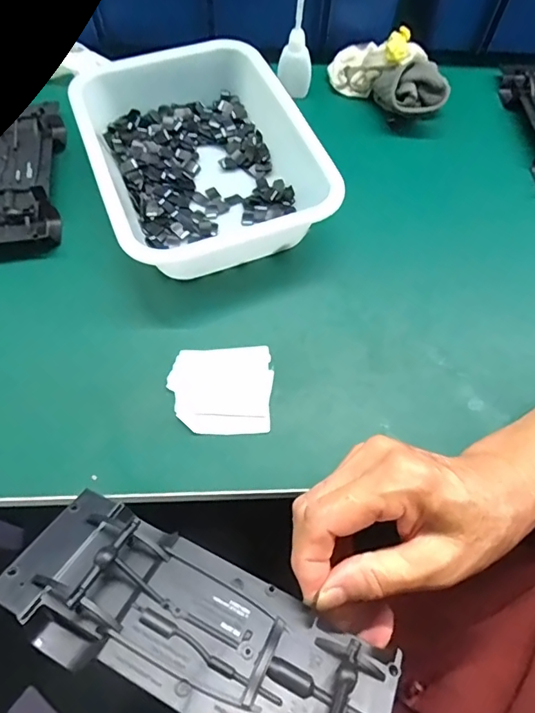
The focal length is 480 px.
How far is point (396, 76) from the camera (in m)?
0.481
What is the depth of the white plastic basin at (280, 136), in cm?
44.3
